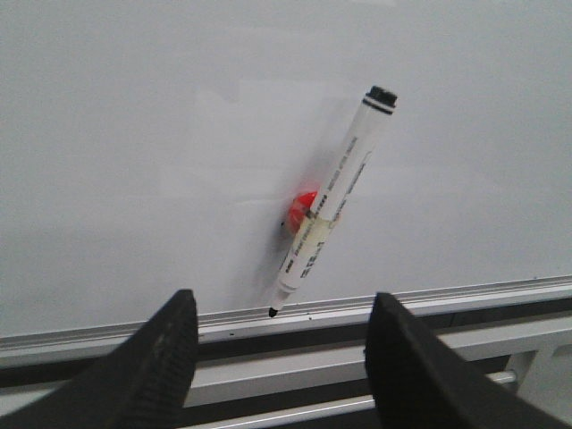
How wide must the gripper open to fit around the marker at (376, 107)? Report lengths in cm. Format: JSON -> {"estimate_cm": 1.4}
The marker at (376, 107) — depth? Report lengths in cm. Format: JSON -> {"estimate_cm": 19.7}
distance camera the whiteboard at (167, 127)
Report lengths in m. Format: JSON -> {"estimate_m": 0.204}
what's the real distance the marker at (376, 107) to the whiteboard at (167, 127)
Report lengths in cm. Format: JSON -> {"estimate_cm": 9.6}
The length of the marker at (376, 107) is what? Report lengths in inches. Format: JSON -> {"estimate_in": 5.3}
